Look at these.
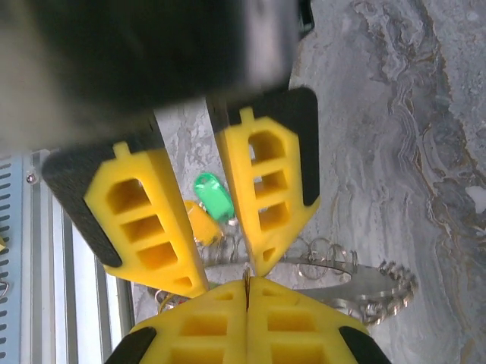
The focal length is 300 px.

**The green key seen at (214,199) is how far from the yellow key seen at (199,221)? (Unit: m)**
0.02 m

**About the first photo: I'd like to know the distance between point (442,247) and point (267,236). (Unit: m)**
0.19 m

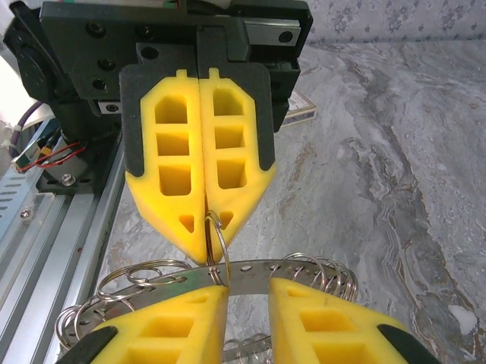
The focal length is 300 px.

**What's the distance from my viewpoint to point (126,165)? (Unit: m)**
0.09 m

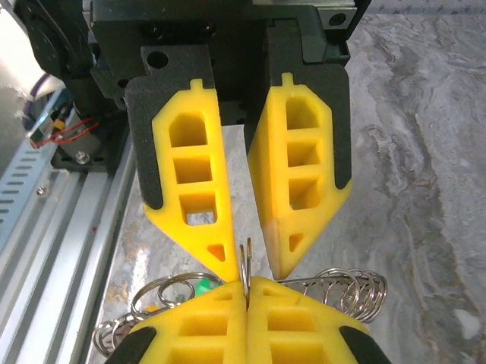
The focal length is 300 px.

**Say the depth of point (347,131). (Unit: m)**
0.09 m

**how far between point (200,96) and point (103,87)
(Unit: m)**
0.05 m

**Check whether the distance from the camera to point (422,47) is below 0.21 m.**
No

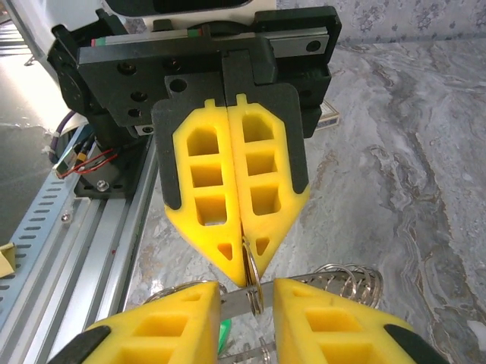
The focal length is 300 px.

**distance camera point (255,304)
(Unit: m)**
0.10 m

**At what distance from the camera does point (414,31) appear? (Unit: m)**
0.61 m

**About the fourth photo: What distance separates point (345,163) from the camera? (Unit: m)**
0.36 m

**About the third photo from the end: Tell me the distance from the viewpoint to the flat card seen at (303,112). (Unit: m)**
0.40 m

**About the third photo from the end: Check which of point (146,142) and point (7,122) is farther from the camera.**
Point (7,122)

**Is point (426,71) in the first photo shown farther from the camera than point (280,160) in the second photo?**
No

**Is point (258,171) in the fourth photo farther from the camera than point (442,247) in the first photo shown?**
No

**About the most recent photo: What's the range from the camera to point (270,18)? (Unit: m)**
0.12 m

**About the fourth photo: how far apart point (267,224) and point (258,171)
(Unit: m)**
0.02 m

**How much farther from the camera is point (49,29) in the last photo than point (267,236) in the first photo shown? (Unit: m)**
0.17 m

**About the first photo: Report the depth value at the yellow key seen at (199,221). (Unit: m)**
0.25 m

